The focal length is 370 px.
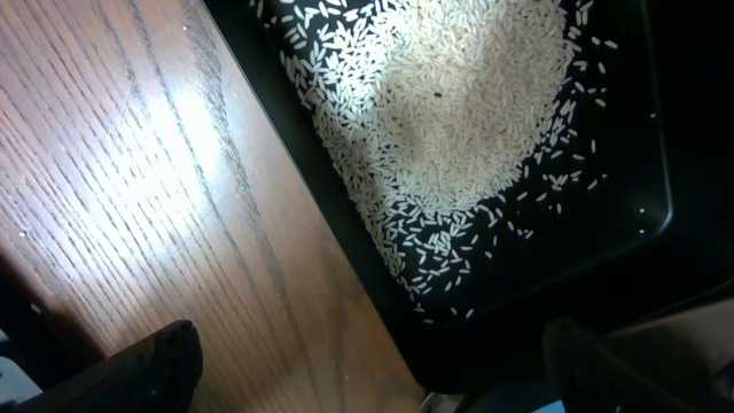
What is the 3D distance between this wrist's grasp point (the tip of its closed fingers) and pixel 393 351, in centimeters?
15.7

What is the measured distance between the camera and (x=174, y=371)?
87 mm

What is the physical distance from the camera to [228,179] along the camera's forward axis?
0.188m

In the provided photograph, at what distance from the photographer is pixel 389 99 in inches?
6.95

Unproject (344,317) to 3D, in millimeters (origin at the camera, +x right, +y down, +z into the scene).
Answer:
(-16, 67, 226)

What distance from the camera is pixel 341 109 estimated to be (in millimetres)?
176

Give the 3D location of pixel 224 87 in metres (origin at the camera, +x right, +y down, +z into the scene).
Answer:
(-0.067, -0.055, 0.171)

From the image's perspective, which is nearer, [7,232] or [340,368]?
[7,232]

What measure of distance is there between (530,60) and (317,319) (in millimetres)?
182

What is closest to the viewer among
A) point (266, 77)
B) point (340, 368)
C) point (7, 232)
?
point (266, 77)

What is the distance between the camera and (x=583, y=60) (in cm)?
17.8

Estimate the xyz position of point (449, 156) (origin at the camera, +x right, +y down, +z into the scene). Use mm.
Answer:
(40, -26, 190)

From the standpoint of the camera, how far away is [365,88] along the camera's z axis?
0.174 meters

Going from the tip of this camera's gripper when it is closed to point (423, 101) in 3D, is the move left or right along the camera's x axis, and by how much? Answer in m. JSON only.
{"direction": "right", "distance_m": 0.027}

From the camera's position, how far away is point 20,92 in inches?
6.47

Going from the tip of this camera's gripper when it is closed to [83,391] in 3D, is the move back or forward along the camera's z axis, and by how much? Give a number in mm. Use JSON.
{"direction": "back", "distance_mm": 33}

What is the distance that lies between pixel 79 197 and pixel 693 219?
328 mm

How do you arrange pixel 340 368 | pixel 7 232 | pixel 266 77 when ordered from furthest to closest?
pixel 340 368 > pixel 7 232 > pixel 266 77

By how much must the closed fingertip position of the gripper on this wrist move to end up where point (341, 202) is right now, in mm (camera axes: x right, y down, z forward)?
(-14, -36, 97)

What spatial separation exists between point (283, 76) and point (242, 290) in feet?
0.397

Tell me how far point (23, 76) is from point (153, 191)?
0.070 metres

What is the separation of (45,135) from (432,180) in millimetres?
187

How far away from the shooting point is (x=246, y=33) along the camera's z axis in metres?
0.159

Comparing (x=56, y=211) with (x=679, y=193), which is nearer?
(x=56, y=211)

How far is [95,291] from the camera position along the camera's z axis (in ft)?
0.673

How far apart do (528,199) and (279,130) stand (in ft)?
0.446
